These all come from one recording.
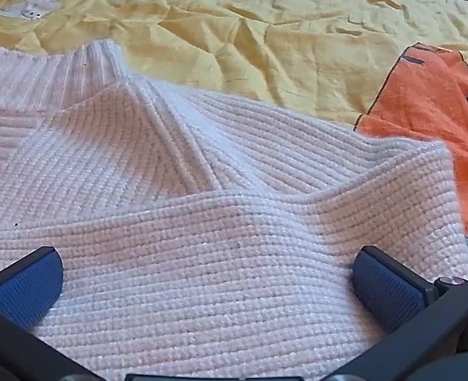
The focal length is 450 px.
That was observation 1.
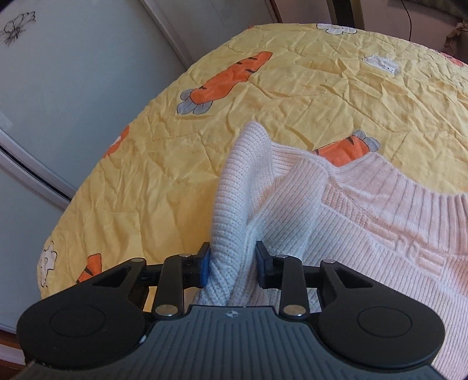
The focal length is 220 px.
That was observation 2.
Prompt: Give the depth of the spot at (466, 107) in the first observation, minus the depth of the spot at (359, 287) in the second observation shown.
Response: 0.161 m

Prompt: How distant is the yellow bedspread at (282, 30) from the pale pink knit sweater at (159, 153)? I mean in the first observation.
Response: around 0.151 m

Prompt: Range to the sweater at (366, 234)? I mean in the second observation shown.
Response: around 0.152 m

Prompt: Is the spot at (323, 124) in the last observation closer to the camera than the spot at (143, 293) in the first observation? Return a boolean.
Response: false

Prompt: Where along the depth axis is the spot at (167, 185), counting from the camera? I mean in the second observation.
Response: around 0.278 m

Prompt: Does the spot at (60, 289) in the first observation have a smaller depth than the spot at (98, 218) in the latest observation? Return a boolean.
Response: true

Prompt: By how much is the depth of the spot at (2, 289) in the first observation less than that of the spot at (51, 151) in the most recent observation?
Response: 0.438 m

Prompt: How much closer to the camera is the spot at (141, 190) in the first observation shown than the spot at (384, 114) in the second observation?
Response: 0.028 m

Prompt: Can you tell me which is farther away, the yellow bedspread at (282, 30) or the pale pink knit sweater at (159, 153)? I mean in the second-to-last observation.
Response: the yellow bedspread

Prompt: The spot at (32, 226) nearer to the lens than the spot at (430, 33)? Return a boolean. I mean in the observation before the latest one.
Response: true

